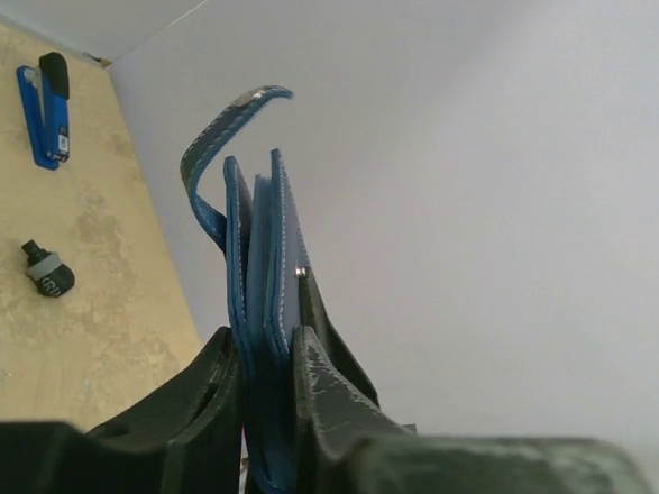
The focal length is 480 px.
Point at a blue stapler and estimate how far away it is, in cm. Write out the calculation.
Location: (44, 83)
Edge pixels: (24, 116), (67, 108)
Apparent size = sqrt((67 - 24)**2 + (116 - 108)**2) = 44 px
Physical size ~ 5.7 cm
Distance from the camera = focal length * physical size / apparent size = 480 * 5.7 / 44 = 62.2 cm
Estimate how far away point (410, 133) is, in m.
0.682
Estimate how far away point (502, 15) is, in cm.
65.2
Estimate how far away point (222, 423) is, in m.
0.082
